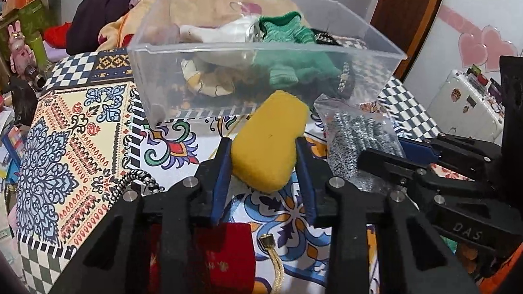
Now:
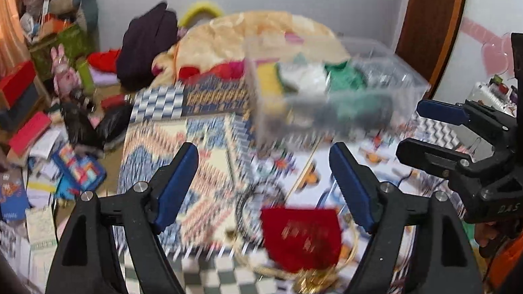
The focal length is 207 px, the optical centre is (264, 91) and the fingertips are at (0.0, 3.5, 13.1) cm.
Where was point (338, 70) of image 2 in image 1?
[281, 25]
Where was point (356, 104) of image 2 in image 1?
[299, 66]
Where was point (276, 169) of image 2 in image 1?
[169, 155]
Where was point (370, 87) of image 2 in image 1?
[323, 44]
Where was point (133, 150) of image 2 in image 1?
[34, 124]
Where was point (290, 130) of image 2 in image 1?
[198, 102]
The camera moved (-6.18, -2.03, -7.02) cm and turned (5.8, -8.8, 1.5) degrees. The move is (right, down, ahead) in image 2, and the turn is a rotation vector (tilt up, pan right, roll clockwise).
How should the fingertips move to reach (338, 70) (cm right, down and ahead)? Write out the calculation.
In image 1: (281, 25)
Lens distortion: too large to triangulate
Estimated depth ≈ 30.4 cm
Right of the camera ≈ 11.4 cm
Down from the camera ≈ -3.2 cm
From the fingertips = (right, down, depth) - fingertips = (11.4, -3.2, 30.4) - (0.0, 3.5, 13.1) = (11.4, -6.7, 17.3) cm
Between the fingers? no
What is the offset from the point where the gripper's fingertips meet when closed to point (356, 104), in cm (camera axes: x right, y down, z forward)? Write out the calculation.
In image 1: (299, 66)
Lens distortion: too large to triangulate
Estimated depth ≈ 22.1 cm
Right of the camera ≈ 10.5 cm
Down from the camera ≈ 1.6 cm
From the fingertips = (right, down, depth) - fingertips = (10.5, 1.6, 22.1) - (0.0, 3.5, 13.1) = (10.5, -1.9, 9.0) cm
Between the fingers? no
